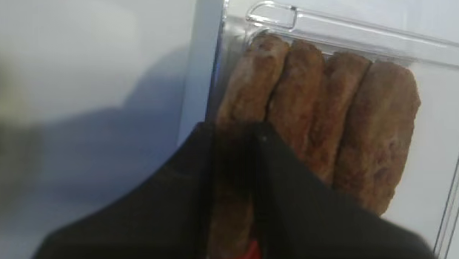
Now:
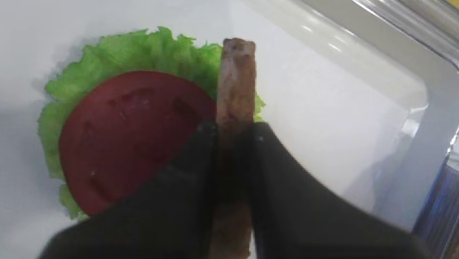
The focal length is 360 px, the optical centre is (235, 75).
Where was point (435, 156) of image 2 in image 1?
[215, 40]
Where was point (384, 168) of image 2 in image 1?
[170, 74]
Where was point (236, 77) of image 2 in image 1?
moved
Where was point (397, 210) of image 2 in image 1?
[197, 120]
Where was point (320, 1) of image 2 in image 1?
out of view
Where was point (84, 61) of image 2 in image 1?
out of view
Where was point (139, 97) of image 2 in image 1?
out of view
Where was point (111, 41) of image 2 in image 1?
out of view
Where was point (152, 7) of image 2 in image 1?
out of view
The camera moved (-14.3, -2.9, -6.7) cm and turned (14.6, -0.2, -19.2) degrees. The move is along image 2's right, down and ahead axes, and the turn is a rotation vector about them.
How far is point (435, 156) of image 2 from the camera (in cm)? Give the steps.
Match in image 1: (215, 40)
Lens distortion: small
With the camera's turn undone = (215, 40) rotated by (-14.6, 0.2, 19.2) degrees = (213, 126)
Parallax in x = 213 - 435 = -222 px
Pixels from centre = 213 - 235 = -22 px
Depth = (focal length × move right - pixels from centre × move ahead) / parallax = (360 × (-14.3) - (-22) × (-6.7)) / (-222) = (-5148 - 147.4) / (-222) = -5295.4 / (-222) = 23.9 cm
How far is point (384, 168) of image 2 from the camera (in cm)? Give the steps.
Match in image 1: (170, 74)
Lens distortion: small
With the camera's turn undone = (170, 74) rotated by (-14.6, 0.2, 19.2) degrees = (158, 144)
Parallax in x = 158 - 384 = -226 px
Pixels from centre = 158 - 235 = -77 px
Depth = (focal length × move right - pixels from centre × move ahead) / parallax = (360 × (-14.3) - (-77) × (-6.7)) / (-226) = (-5148 - 515.9) / (-226) = -5663.9 / (-226) = 25.1 cm
